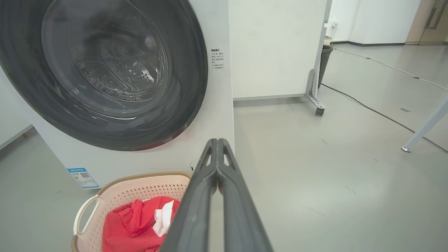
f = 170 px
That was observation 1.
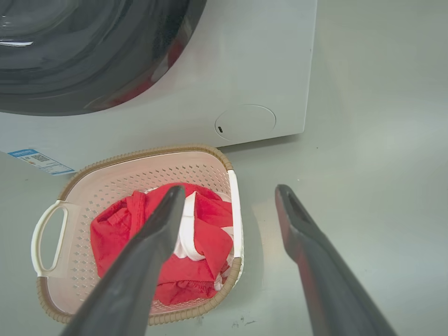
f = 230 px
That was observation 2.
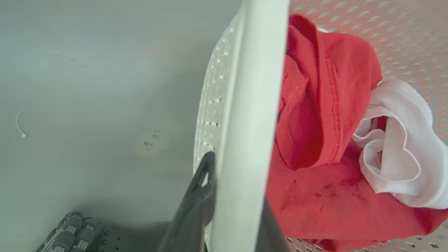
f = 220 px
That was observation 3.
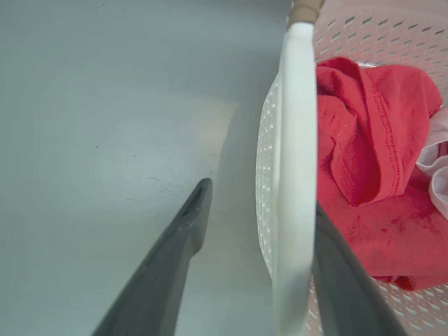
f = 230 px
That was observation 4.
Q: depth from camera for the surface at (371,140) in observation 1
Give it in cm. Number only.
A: 83.6
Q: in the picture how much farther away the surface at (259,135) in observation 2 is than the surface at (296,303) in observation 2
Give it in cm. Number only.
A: 11.6
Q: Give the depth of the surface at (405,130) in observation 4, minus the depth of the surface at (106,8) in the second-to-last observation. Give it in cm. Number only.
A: -14.6
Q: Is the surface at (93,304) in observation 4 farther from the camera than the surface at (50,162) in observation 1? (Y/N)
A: N
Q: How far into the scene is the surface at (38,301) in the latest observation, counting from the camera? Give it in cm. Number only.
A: 19.8
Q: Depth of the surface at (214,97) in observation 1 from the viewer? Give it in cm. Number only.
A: 48.4
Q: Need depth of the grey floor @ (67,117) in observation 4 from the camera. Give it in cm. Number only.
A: 21.3
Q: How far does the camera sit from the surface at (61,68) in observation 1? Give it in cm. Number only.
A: 42.5
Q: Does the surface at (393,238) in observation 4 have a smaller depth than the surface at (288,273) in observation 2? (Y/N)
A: Y
